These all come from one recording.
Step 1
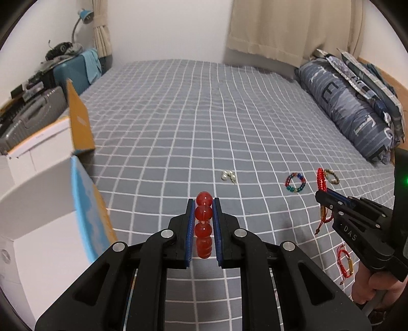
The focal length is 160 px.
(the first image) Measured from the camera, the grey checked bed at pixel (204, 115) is 516 millimetres away.
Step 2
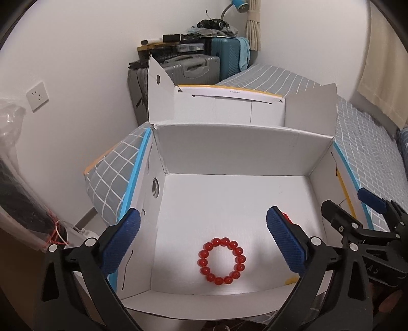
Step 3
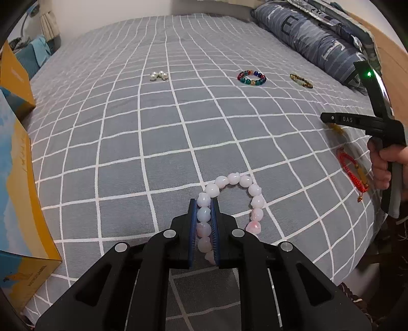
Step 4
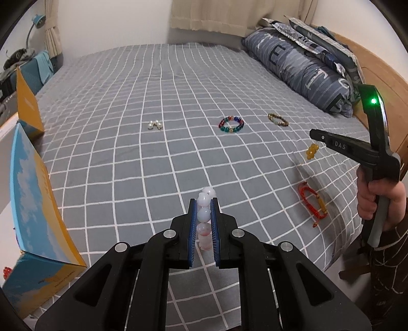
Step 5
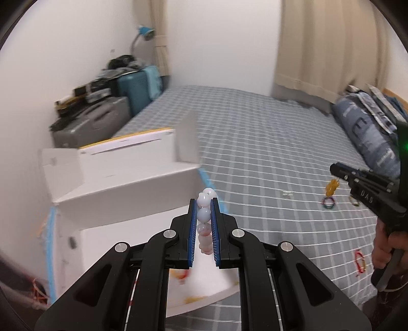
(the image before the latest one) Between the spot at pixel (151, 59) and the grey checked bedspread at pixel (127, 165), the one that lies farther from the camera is the spot at pixel (151, 59).
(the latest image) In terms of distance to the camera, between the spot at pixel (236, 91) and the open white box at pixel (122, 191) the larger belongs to the spot at pixel (236, 91).
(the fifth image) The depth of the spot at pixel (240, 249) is 67 millimetres.
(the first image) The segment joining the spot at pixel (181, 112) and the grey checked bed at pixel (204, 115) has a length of 77 millimetres.
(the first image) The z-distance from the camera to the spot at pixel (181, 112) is 518 millimetres.
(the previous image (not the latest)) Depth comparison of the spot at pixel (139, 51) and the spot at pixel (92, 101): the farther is the spot at pixel (139, 51).
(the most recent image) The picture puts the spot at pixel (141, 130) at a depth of 692 millimetres.
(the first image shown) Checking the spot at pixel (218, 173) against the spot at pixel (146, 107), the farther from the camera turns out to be the spot at pixel (146, 107).
